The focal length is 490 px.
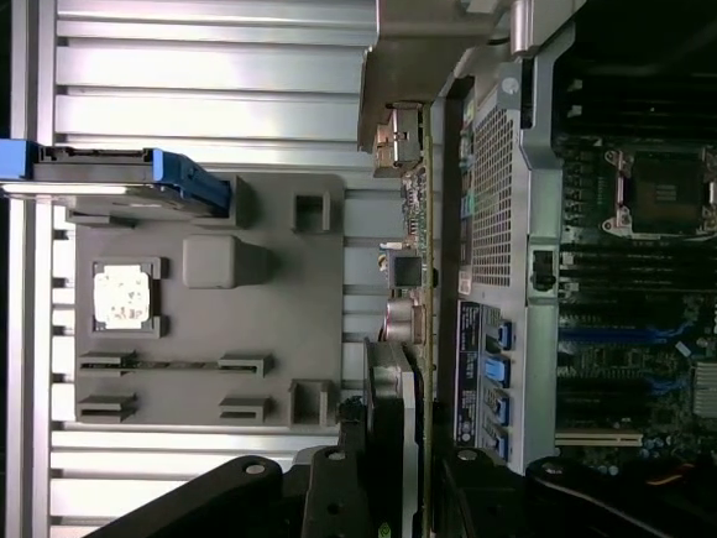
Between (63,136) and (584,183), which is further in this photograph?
(63,136)

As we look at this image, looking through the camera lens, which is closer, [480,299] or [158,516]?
[158,516]

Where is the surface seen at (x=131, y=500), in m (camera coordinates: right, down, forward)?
(-0.191, 0.194, 0.406)

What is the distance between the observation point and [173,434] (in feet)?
1.335

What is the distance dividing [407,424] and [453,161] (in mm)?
298

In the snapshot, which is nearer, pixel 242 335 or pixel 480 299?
pixel 480 299

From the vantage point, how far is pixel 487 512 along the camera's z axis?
85mm

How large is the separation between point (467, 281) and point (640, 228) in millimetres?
155

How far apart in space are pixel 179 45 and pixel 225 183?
5.64 inches

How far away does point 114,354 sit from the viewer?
1.262 feet

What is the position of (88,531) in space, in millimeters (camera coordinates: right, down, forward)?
(-226, 220, 404)

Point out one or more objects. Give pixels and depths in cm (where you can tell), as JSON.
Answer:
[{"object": "gpu", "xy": [411, 271]}, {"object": "grey fixture", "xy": [208, 332], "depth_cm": 40.0}, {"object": "open case", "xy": [534, 196], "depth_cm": 23.7}]

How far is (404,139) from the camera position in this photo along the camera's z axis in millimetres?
139

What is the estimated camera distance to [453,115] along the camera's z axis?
1.269 ft

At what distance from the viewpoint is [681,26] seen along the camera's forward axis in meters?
0.307

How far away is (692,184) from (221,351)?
15.97 inches

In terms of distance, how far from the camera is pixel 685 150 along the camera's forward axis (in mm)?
386

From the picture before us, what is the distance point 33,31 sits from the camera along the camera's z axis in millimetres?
406
